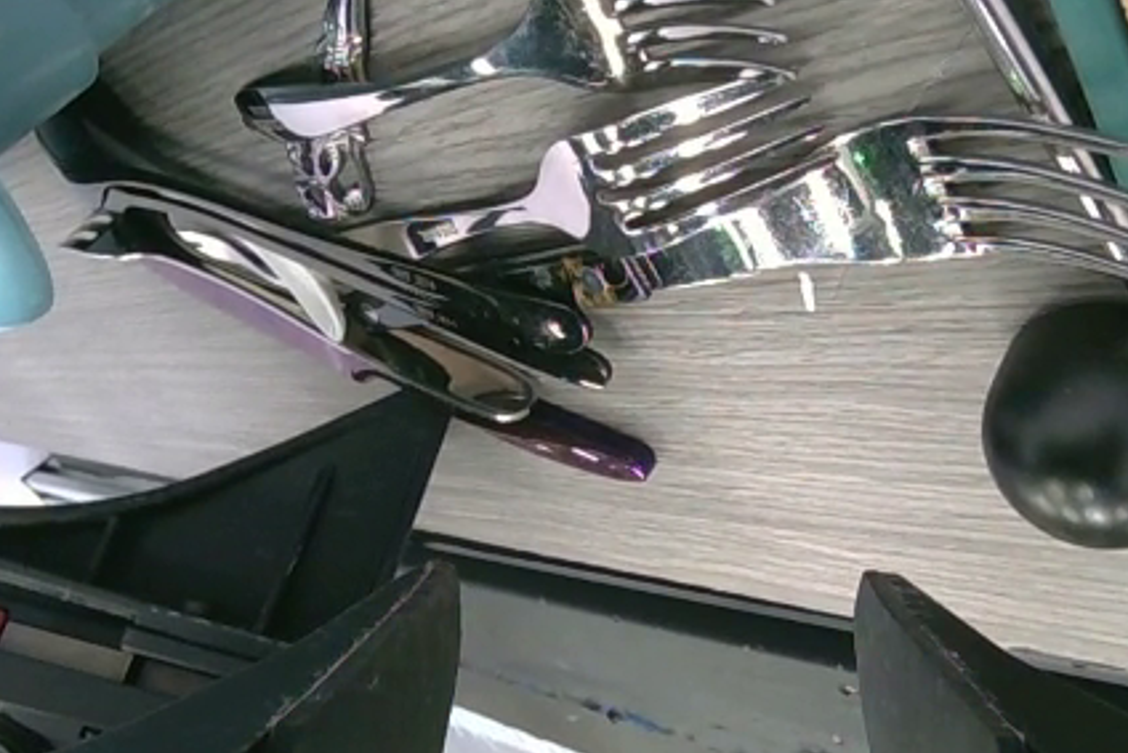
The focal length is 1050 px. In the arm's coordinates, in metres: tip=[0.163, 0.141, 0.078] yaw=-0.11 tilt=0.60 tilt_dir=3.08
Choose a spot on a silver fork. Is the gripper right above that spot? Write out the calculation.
Silver fork: pixel (599, 30)
Where the gripper would land: (871, 311)
Error right in the picture ~ -0.055 m
Error up in the picture ~ 0.038 m
Picture right, in the arm's axes = (cos(yaw), sin(yaw)) = (cos(-0.11), sin(-0.11)) = (0.994, -0.110)
Picture up, in the arm's axes = (-sin(yaw), cos(yaw)) = (0.110, 0.994)
Move = error right * picture right + error up * picture up = -0.055 * (0.994, -0.110) + 0.038 * (0.110, 0.994) = (-0.050, 0.044) m
Goal = tip + move = (0.163, 0.141) + (-0.050, 0.044) = (0.113, 0.185) m
Distance to move = sqrt((-0.050)**2 + 0.044**2) = 0.067 m
Lined up (within 0.02 m)? 0.067 >= 0.02, so no
